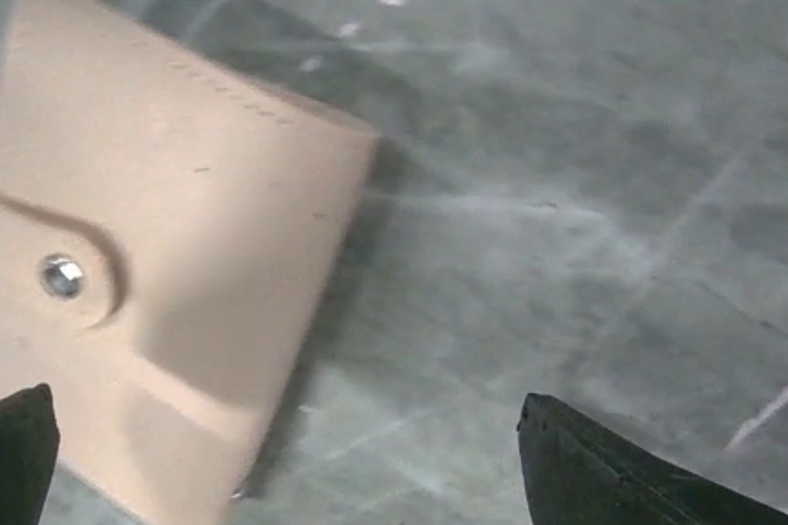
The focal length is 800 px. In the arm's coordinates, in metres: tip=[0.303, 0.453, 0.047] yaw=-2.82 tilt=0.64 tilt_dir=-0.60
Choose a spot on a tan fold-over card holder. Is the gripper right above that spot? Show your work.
Tan fold-over card holder: pixel (167, 200)
Going straight down, the gripper lands at: (344, 346)
Error right in the picture ≈ -0.027 m
Error up in the picture ≈ 0.035 m
Picture right, in the arm's axes = (cos(yaw), sin(yaw)) = (cos(-2.82), sin(-2.82)) = (-0.949, -0.316)
Picture up, in the arm's axes = (-sin(yaw), cos(yaw)) = (0.316, -0.949)
Move = error right * picture right + error up * picture up = -0.027 * (-0.949, -0.316) + 0.035 * (0.316, -0.949) = (0.037, -0.025) m
Goal = tip + move = (0.303, 0.453) + (0.037, -0.025) = (0.340, 0.428) m
Length of the move = sqrt(0.037^2 + (-0.025)^2) = 0.045 m
Lined up (within 0.02 m)? 0.045 >= 0.02, so no
